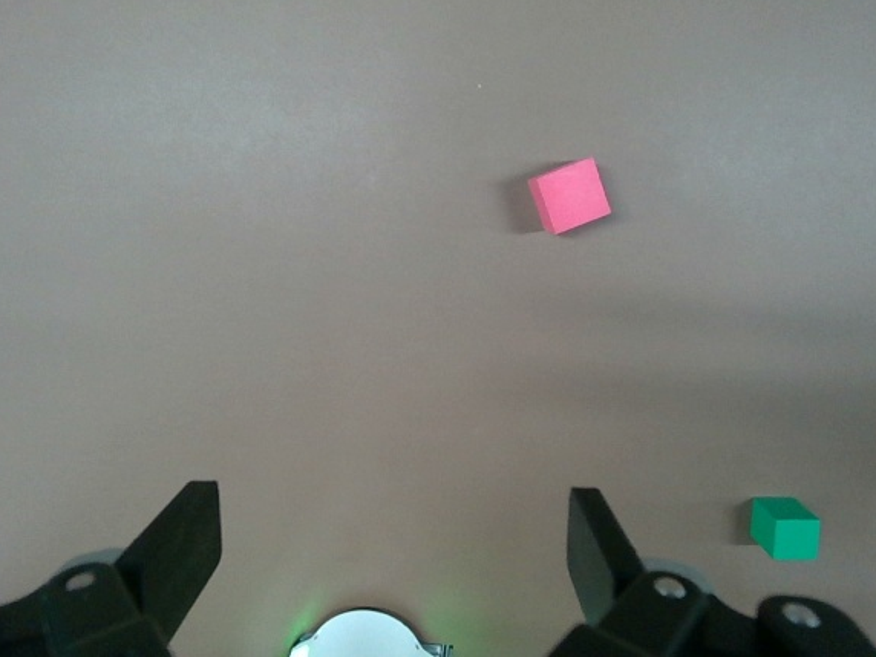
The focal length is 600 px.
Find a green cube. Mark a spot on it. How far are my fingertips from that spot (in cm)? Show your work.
Where the fingertips would meet: at (394, 520), depth ≈ 16.4 cm
Green cube: at (786, 527), depth ≈ 65.8 cm
Ahead = object depth − fingertip depth = 65.8 − 16.4 = 49.4 cm
Right of the fingertips ≈ 40.6 cm
Down from the fingertips ≈ 19.7 cm
Total distance = √(ahead² + right² + down²) = √(49.4² + 40.6² + 19.7²) = 66.9 cm
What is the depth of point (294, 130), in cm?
63.9
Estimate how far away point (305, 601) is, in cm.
73.5
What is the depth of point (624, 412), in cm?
68.8
